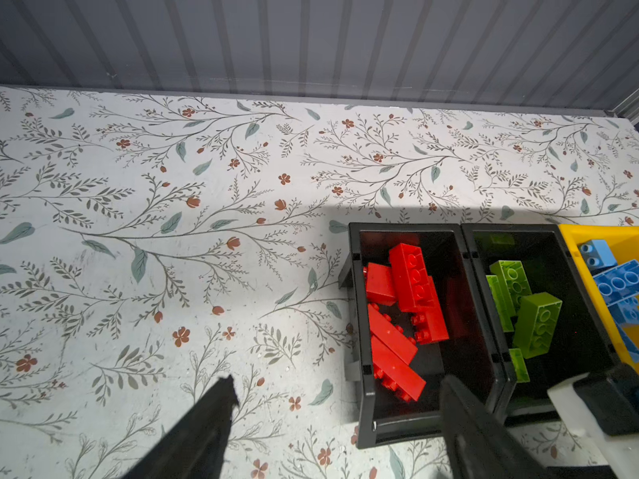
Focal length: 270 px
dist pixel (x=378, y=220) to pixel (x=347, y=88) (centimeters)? About 25.1 cm
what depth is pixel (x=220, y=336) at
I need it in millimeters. About 281 mm
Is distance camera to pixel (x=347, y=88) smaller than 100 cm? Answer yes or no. Yes
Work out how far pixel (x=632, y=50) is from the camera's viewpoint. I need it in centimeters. About 44.4 cm
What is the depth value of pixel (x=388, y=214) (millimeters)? About 364 mm
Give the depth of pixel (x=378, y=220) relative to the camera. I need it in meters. About 0.358 m
